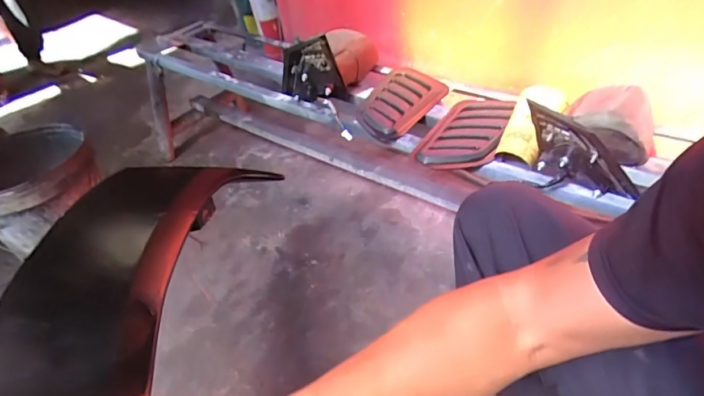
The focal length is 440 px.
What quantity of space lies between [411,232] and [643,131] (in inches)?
22.56

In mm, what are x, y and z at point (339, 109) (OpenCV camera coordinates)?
(-29, -203, 1013)

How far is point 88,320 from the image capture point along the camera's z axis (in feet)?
1.691

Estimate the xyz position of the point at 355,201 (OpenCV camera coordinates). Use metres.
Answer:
(0.011, 0.011, 1.270)

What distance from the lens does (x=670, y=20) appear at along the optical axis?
1330 millimetres

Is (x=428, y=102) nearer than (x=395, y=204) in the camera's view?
Yes

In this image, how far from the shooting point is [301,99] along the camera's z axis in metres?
0.990

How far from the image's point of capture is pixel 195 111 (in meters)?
1.584

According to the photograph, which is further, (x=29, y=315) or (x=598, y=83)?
(x=598, y=83)

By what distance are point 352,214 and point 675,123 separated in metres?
1.138

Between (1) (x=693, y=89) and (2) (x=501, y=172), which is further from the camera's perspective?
(1) (x=693, y=89)

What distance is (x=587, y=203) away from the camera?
708mm

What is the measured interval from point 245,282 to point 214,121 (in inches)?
28.38

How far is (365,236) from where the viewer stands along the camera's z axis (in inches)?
45.20

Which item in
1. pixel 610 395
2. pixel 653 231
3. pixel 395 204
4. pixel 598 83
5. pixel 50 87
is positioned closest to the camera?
pixel 653 231

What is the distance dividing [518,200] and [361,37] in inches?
26.39

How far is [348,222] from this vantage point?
1.215 m

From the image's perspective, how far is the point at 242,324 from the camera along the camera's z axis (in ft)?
3.303

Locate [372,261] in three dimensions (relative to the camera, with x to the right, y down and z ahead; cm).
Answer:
(4.9, 15.6, 108.8)

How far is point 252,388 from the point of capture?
882mm

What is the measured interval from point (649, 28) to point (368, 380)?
1460 millimetres

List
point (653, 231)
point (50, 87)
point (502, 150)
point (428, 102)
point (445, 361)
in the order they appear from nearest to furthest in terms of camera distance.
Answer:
point (653, 231) → point (445, 361) → point (502, 150) → point (428, 102) → point (50, 87)

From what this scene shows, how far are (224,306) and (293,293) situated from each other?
164mm
